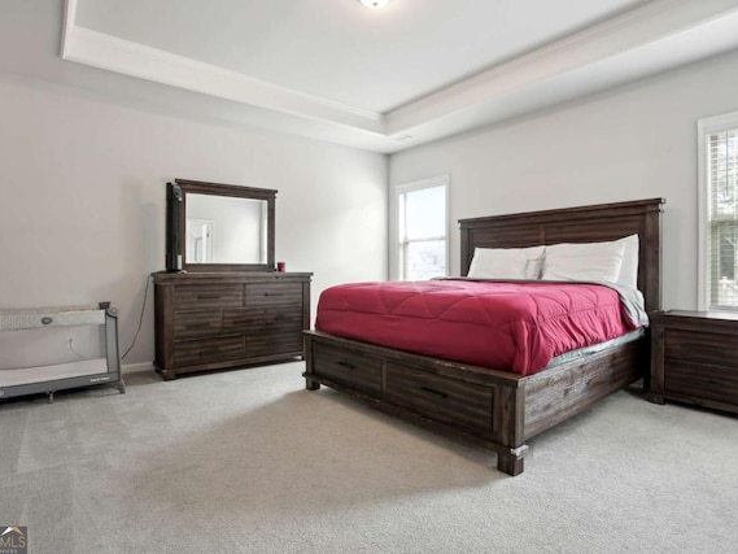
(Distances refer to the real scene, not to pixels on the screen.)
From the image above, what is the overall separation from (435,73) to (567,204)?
5.84ft

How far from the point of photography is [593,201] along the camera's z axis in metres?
4.00

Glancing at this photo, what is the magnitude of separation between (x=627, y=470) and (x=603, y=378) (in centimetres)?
80

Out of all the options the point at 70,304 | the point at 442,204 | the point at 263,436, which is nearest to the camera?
the point at 263,436

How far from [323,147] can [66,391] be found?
148 inches

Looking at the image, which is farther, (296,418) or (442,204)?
(442,204)

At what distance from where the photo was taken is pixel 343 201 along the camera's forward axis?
5.61 meters

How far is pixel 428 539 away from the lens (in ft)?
5.13

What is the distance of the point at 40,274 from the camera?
11.7ft

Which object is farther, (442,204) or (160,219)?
(442,204)

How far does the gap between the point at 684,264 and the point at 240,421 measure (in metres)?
3.57

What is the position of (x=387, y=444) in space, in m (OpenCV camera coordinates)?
(0.10, 0.93, 2.37)

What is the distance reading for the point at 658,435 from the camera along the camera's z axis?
2.54m

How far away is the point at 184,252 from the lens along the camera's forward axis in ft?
13.6

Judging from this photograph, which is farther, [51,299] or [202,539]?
[51,299]

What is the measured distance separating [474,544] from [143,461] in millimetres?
1623

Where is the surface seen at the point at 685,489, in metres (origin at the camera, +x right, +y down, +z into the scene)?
(1.39, 0.93, 1.92)

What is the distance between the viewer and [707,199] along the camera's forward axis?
3.36 meters

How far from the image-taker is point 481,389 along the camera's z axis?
7.13 feet

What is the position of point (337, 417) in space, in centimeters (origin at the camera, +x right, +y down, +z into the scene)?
(-21, 92, 280)

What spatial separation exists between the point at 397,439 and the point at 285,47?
308cm

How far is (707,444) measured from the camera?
94.9 inches

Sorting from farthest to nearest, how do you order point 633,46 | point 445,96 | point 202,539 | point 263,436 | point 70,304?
point 445,96
point 70,304
point 633,46
point 263,436
point 202,539
